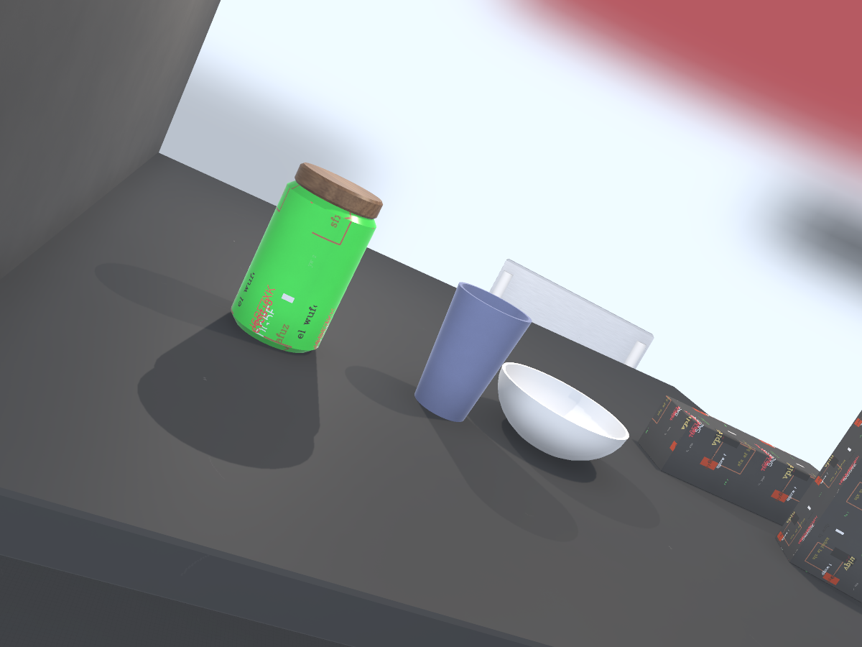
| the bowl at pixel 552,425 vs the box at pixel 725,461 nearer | The bowl. |
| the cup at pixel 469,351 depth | 59.4 centimetres. |
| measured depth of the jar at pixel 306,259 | 55.3 centimetres. |
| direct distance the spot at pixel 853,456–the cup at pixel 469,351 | 39.5 centimetres. |
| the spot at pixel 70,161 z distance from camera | 51.4 centimetres. |
